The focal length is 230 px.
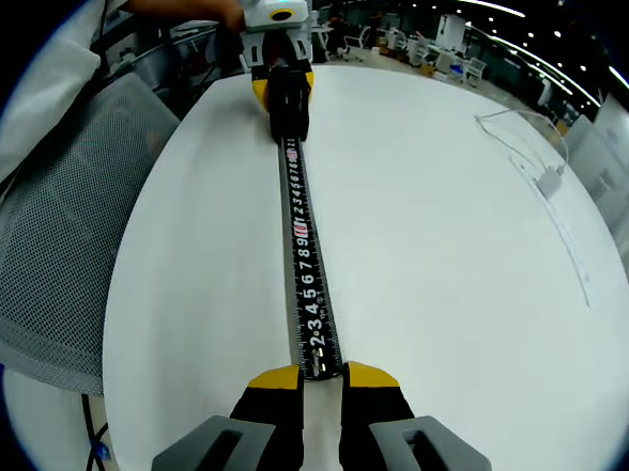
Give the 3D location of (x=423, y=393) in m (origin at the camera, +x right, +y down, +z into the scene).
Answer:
(0.071, 0.103, 0.109)

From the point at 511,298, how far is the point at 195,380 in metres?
0.265

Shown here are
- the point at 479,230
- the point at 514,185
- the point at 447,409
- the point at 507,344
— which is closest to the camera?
the point at 447,409

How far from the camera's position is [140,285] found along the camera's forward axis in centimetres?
14.7

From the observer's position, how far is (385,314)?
0.463 feet

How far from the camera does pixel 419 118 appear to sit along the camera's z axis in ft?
0.989

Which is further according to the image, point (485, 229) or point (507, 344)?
point (485, 229)

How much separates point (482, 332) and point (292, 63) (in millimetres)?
373

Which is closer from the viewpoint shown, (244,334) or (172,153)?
(244,334)

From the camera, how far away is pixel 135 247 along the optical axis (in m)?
0.168

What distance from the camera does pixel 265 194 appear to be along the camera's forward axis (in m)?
0.198

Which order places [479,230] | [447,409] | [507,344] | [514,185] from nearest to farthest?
[447,409], [507,344], [479,230], [514,185]

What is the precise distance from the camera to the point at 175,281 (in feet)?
0.496

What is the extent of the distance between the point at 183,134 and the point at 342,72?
386mm

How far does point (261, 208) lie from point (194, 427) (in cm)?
18.0

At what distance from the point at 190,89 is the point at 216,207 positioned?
117.6cm

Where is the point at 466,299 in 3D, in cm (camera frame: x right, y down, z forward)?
(12.0, 4.9, 14.5)

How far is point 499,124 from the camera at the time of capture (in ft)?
1.193

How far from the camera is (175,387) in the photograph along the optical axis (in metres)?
0.108

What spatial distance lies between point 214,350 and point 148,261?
0.338 ft

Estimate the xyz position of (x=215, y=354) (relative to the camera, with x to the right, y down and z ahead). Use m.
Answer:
(-0.066, 0.076, 0.124)

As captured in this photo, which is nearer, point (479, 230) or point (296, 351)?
point (296, 351)

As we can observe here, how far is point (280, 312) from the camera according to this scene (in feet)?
0.465
